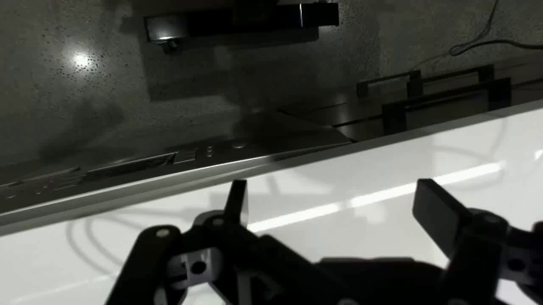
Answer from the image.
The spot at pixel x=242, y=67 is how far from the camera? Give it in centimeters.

approximately 118 centimeters

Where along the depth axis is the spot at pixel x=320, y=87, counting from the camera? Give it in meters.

approximately 1.23 meters

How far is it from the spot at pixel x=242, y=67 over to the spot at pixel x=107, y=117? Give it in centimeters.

approximately 54 centimeters

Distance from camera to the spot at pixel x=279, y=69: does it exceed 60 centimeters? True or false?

true

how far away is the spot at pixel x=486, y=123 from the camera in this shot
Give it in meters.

approximately 0.37 meters

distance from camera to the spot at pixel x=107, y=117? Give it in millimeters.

approximately 1163 millimeters

